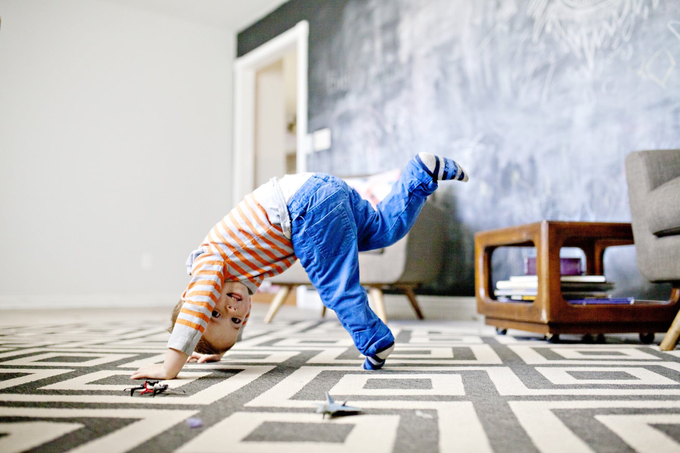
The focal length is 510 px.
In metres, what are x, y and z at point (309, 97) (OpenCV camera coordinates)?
(-0.21, -0.91, 3.62)

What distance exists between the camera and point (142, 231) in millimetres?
4020

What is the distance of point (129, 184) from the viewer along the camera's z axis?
13.1ft

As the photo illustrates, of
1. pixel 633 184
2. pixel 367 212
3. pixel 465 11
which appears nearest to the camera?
pixel 367 212

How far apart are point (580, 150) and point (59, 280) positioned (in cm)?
346

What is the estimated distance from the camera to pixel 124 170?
397 centimetres

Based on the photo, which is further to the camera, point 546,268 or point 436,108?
point 436,108

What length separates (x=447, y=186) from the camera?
263cm

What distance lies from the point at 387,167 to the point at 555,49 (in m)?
1.10

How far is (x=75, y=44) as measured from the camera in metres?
3.83

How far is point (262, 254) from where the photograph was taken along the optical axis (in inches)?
43.0

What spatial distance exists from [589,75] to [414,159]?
132 cm

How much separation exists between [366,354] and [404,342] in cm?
56

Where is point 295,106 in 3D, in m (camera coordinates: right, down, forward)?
(-0.46, -1.21, 5.17)

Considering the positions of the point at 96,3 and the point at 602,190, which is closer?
the point at 602,190

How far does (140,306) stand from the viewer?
12.7 ft

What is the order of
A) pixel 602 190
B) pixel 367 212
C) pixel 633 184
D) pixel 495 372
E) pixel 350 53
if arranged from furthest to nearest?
1. pixel 350 53
2. pixel 602 190
3. pixel 633 184
4. pixel 367 212
5. pixel 495 372

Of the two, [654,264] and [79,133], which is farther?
[79,133]

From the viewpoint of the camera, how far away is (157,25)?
4.20m

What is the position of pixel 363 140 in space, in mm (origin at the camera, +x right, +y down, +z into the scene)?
(144, -526, 3127)

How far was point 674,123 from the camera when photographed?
1.78m

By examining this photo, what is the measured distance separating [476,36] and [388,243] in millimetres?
1702

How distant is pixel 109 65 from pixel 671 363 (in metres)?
4.11
